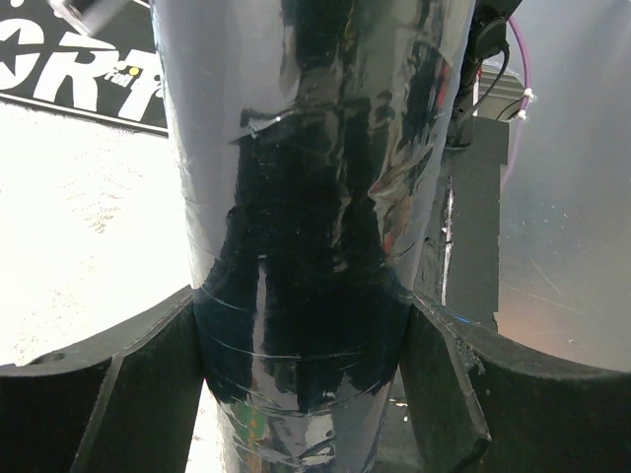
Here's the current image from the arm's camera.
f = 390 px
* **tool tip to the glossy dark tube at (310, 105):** 9.2 cm.
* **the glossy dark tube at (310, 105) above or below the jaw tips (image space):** Above.
